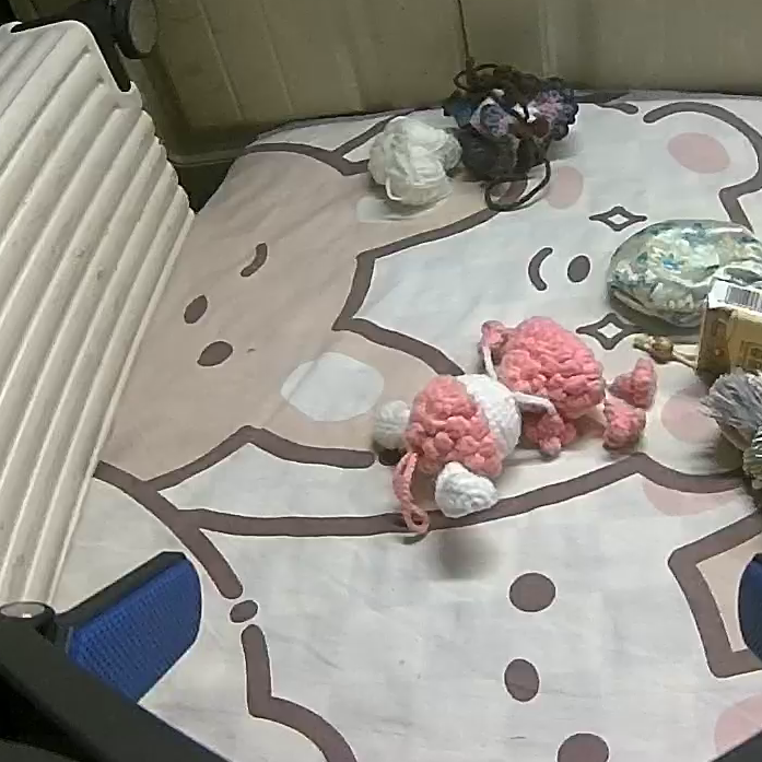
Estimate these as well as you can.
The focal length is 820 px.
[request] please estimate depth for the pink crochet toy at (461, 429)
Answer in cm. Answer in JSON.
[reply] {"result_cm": 38.5}
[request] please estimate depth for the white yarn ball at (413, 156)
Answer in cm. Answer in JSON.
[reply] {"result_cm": 54.2}
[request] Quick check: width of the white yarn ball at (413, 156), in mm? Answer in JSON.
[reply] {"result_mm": 61}
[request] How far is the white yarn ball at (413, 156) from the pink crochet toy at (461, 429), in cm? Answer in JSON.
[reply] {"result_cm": 23.6}
